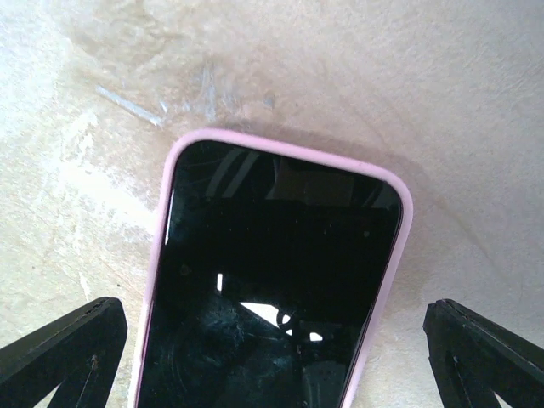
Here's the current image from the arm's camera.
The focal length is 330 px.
Prompt: Which way must you shift to be aligned with the pink case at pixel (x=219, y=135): left or right?
Response: left

Prompt: State the gripper-frame displacement from the fingertips to the purple phone. Roughly is fine. Spell it out.
Response: right zero centimetres; up one centimetre; forward two centimetres

Prompt: Determine if the end effector, advanced 1 centimetre along its pointing direction, would still be short of the pink case. Reply YES or NO.
Response: YES

Prompt: wrist view, how much up or down to line the jaws with the pink case? Roughly is fine. Spell it out.
Response: up five centimetres

